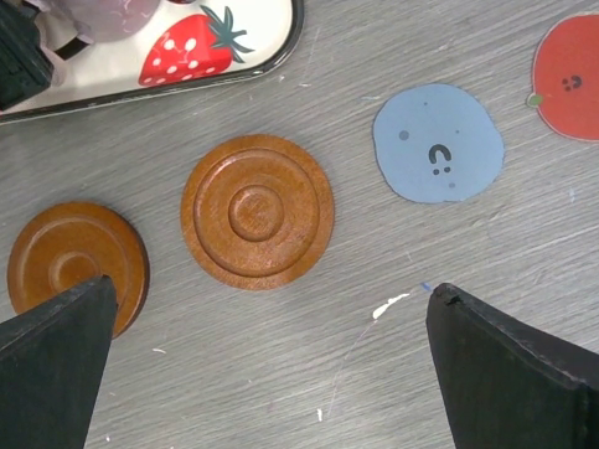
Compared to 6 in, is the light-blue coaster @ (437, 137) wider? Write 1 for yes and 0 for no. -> 0
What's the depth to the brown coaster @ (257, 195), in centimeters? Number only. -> 38.1
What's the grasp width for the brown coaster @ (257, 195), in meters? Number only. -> 0.108
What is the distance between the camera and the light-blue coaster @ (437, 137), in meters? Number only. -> 0.370
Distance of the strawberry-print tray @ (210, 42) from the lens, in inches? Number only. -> 15.6
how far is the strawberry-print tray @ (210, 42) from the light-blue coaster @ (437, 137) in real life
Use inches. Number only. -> 7.0
